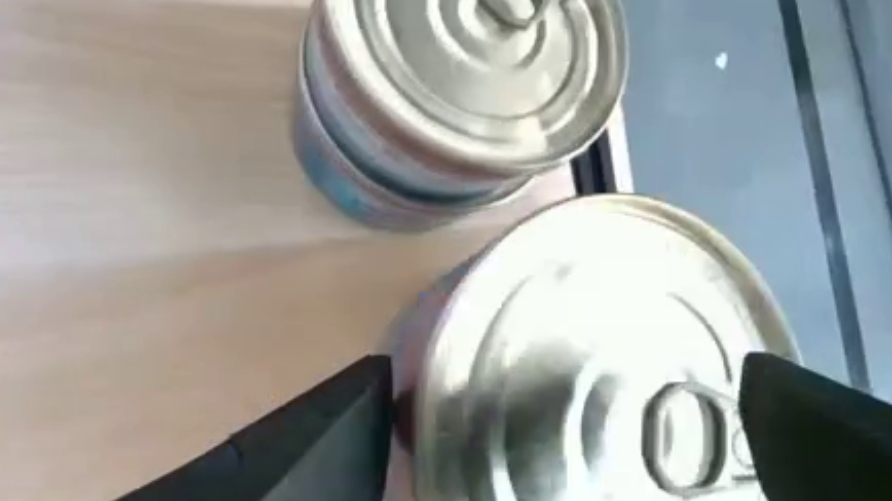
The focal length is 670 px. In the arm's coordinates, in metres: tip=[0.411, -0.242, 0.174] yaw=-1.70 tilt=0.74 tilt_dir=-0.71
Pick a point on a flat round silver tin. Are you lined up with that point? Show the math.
Flat round silver tin: at (595, 413)
Spot straight below the gripper: (528, 388)
Gap right in the picture: about 0.014 m
Gap up in the picture: about -0.004 m
Picture right, in the arm's axes = (cos(yaw), sin(yaw)) = (cos(-1.70), sin(-1.70)) = (-0.129, -0.992)
Picture up, in the arm's axes = (-sin(yaw), cos(yaw)) = (0.992, -0.129)
Move = gap right * picture right + gap up * picture up = 0.014 * (-0.129, -0.992) + (-0.004) * (0.992, -0.129) = (-0.006, -0.013) m
Goal = tip + move = (0.411, -0.242) + (-0.006, -0.013) = (0.405, -0.255) m
Distance to move = sqrt((-0.006)^2 + (-0.013)^2) = 0.014 m
Lined up (within 0.02 m)? 0.014 < 0.02, so yes
